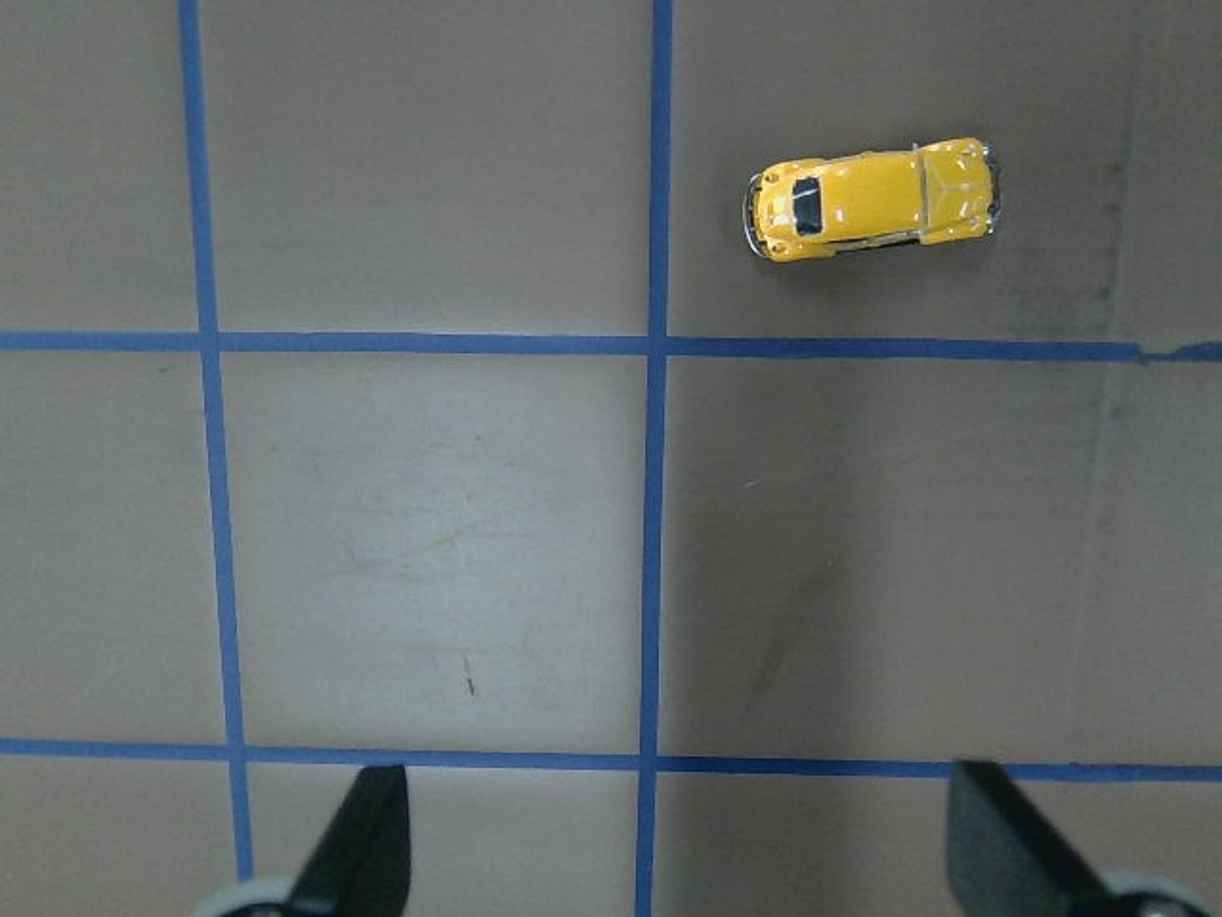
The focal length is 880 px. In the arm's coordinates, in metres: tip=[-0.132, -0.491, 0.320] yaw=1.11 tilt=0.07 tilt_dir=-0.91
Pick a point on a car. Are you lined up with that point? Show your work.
Car: at (808, 209)
Going straight down, the gripper lands at: (656, 468)
Gap right in the image ≈ 0.072 m
Gap up in the image ≈ 0.131 m
Image right, in the arm's axes = (cos(yaw), sin(yaw)) = (cos(1.11), sin(1.11)) = (0.445, 0.896)
Image up, in the arm's axes = (-sin(yaw), cos(yaw)) = (-0.896, 0.445)
Move = gap right × image right + gap up × image up = 0.072 × (0.445, 0.896) + 0.131 × (-0.896, 0.445) = (-0.085, 0.123) m
New position = tip + move = (-0.132, -0.491) + (-0.085, 0.123) = (-0.217, -0.368) m
Distance to move = √((-0.085)² + 0.123²) = 0.150 m
Lined up (within 0.02 m)? 0.150 ≥ 0.02, so no
